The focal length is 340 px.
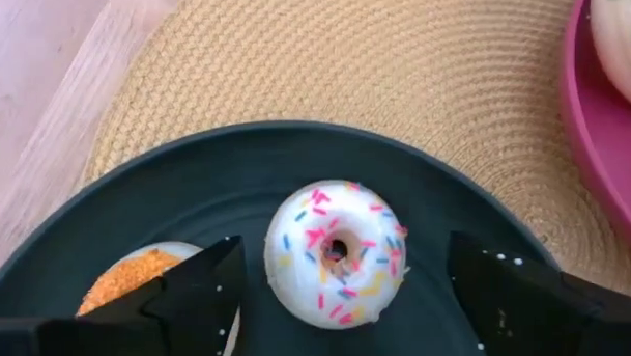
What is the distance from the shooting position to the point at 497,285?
3.15 inches

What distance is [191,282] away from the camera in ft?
0.23

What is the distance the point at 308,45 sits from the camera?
0.517ft

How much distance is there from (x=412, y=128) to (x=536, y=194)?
0.191 ft

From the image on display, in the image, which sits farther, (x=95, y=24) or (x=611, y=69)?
(x=95, y=24)

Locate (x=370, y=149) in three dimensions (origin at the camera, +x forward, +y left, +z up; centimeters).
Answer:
(12.2, -2.0, 1.0)

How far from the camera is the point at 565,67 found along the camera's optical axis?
0.13 meters

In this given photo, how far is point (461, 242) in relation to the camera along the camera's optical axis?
96 mm

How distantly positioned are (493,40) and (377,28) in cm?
5.7

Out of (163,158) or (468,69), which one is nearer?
(163,158)

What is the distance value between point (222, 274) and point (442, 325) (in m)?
0.08

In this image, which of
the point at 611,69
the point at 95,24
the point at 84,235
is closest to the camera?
the point at 84,235

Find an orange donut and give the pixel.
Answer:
(134, 278)

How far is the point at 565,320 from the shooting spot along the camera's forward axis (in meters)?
0.06

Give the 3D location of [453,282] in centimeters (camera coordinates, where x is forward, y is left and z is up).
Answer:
(10.1, -4.2, -3.2)

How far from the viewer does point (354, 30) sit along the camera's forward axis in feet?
0.53

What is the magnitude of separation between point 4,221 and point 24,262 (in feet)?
0.15

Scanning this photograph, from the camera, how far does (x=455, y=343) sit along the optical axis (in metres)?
0.12

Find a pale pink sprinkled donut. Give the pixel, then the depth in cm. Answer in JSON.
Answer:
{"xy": [335, 251], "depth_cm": 11.7}
